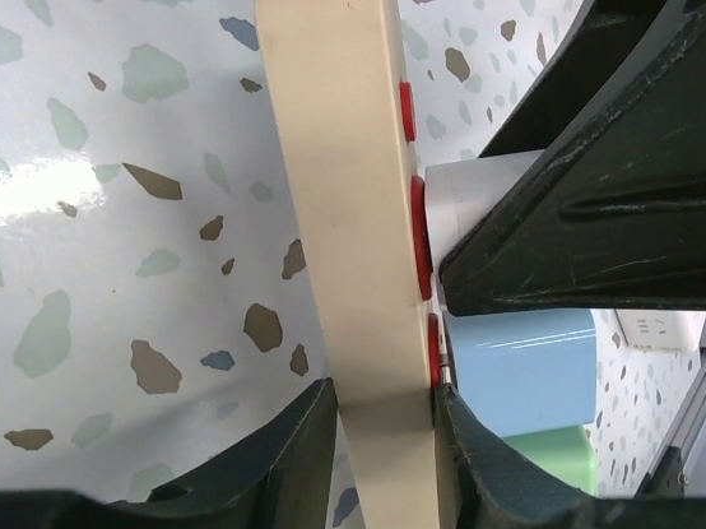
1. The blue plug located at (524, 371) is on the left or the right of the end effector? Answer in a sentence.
I'm going with right.
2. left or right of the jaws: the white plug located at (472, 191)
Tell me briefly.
My answer: right.
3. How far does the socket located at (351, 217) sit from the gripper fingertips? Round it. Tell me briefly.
Approximately 6 cm.
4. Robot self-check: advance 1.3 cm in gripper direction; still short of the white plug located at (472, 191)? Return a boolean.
True
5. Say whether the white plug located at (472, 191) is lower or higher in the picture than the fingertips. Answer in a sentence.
In the picture, the white plug located at (472, 191) appears higher than the fingertips.
